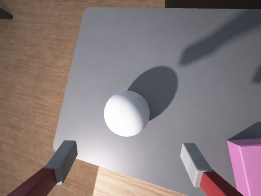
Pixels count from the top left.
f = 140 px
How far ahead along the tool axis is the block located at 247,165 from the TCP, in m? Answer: 0.022m.
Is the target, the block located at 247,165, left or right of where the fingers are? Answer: Right.
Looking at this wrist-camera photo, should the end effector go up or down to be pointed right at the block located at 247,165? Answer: Down.
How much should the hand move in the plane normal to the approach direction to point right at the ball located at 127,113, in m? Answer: 0.003m left, 0.007m up.
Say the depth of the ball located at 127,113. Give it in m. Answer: 0.151m.
